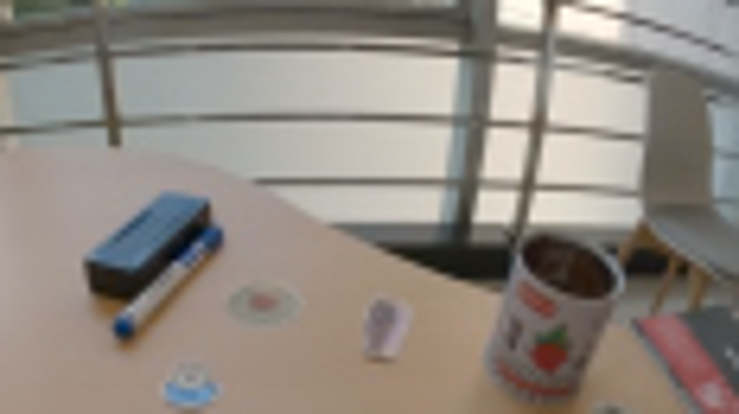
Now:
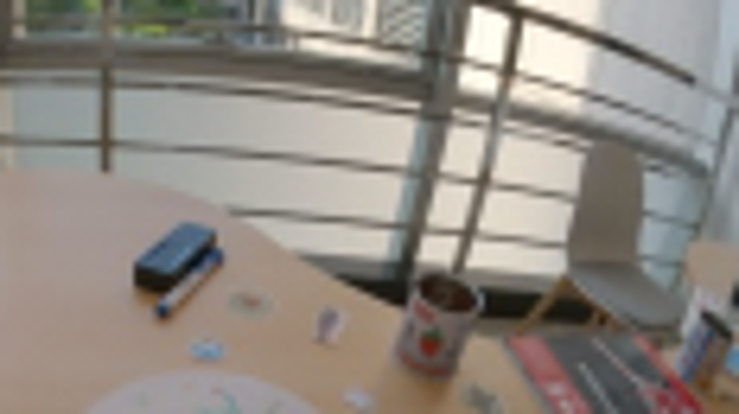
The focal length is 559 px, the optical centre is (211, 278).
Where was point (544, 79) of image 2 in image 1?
[586, 5]
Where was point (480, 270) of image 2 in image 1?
[547, 225]
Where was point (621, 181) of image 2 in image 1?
[685, 115]
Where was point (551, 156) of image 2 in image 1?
[610, 91]
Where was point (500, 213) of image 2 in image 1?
[560, 159]
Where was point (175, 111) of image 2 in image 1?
[185, 78]
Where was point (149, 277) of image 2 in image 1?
[107, 277]
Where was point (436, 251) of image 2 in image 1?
[494, 208]
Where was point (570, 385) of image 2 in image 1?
[724, 385]
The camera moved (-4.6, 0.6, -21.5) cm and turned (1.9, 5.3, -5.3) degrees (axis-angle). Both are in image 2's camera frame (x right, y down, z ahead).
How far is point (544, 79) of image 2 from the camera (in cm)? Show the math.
Match in image 1: (586, 5)
Lens distortion: too large to triangulate
Depth by eye ≈ 158.4 cm
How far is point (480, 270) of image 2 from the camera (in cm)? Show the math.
Match in image 1: (547, 225)
Lens distortion: too large to triangulate
Depth by eye ≈ 202.8 cm
